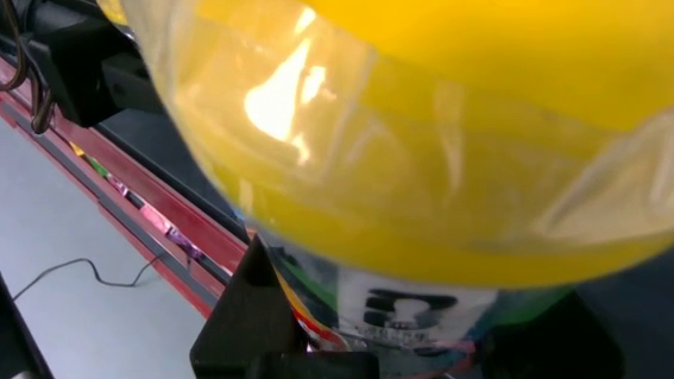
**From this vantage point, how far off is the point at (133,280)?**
Approximately 53.8 inches.

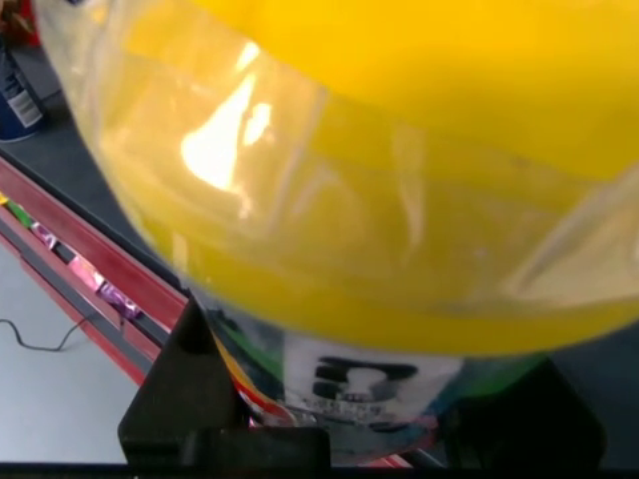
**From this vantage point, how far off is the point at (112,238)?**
Approximately 14.3 inches.

